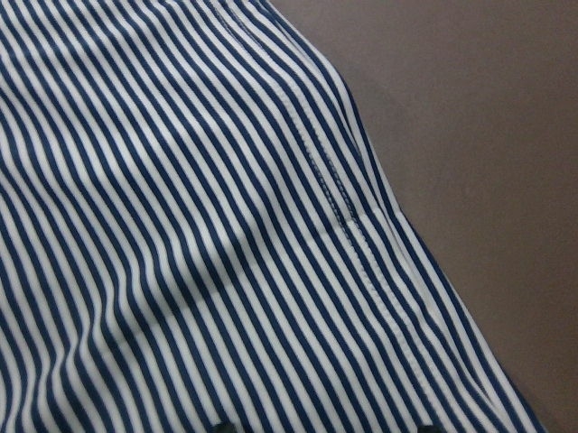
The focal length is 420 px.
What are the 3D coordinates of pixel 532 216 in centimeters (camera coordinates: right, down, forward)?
(10.8, 0.1, 18.5)

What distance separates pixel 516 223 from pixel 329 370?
105 mm

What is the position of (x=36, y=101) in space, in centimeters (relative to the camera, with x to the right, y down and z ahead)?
(-11.8, -5.3, 19.3)

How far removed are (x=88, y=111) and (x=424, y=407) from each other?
0.190 metres

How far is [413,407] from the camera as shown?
15.7 centimetres

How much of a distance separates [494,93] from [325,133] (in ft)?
0.294

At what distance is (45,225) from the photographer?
177 millimetres

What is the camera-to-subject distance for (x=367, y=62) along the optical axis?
0.691 ft

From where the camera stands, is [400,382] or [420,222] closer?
[400,382]

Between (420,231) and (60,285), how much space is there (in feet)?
0.502

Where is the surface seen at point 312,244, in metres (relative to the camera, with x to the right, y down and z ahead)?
(0.009, 0.012, 0.177)

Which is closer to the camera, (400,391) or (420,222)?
(400,391)

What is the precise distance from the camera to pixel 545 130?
200 mm

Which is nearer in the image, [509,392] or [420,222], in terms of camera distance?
[509,392]

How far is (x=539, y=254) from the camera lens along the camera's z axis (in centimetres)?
18.0

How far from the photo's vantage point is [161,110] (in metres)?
0.192

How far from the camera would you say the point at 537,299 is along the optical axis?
174mm

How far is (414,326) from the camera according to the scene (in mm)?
165

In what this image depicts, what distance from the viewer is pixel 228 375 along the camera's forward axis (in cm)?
15.7

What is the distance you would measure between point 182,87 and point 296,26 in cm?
6.9

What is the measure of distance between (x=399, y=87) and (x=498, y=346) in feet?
0.414
